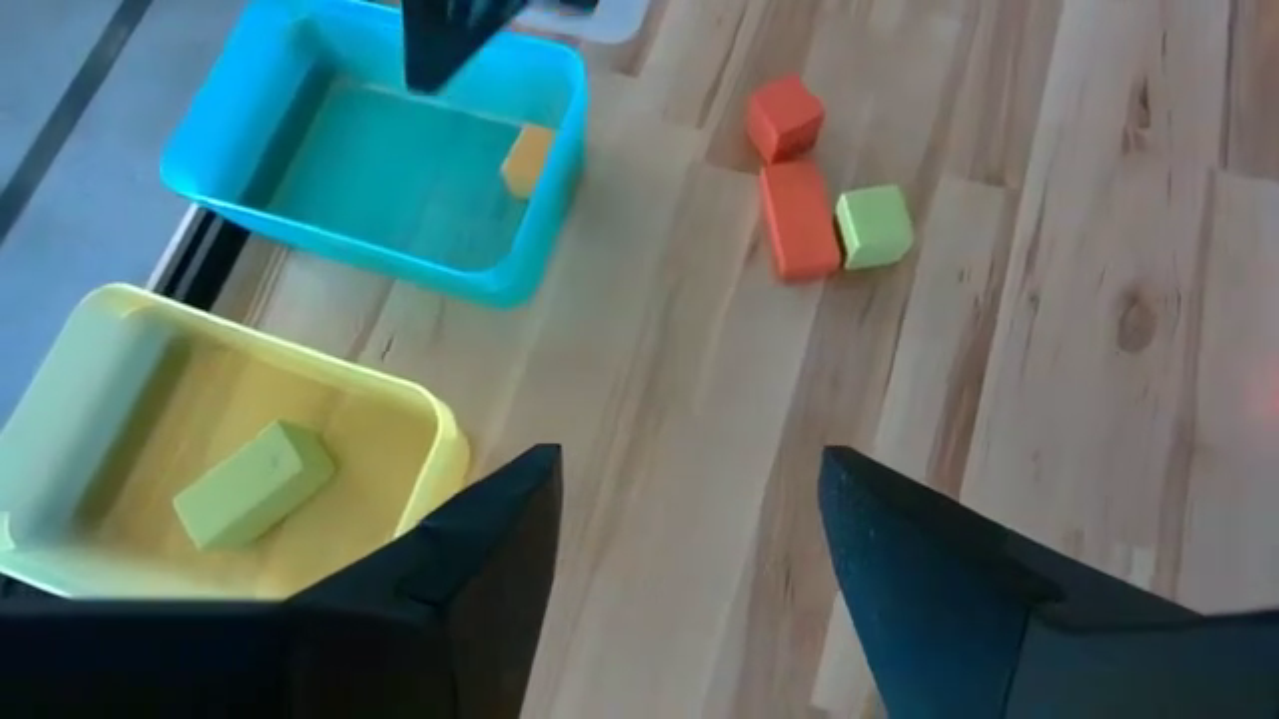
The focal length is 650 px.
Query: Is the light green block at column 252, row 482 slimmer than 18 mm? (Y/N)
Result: N
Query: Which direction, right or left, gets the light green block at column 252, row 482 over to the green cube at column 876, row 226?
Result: right
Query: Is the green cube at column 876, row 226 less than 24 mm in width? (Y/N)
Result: N
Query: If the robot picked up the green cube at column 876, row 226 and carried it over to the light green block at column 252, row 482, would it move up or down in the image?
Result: down
